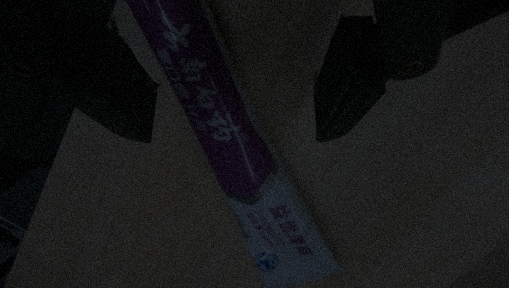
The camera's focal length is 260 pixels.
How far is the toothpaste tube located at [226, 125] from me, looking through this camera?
roughly 10.9 cm
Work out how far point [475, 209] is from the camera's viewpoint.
roughly 13.2 cm
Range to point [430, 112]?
roughly 12.2 cm
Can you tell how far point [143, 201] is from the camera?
roughly 15.6 cm
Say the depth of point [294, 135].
roughly 13.3 cm
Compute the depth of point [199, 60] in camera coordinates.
roughly 10.1 cm
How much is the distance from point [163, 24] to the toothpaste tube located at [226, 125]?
roughly 4.5 cm
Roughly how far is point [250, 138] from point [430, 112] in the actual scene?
roughly 8.6 cm
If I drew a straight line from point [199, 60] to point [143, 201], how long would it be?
roughly 9.7 cm
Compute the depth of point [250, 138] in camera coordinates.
roughly 11.4 cm
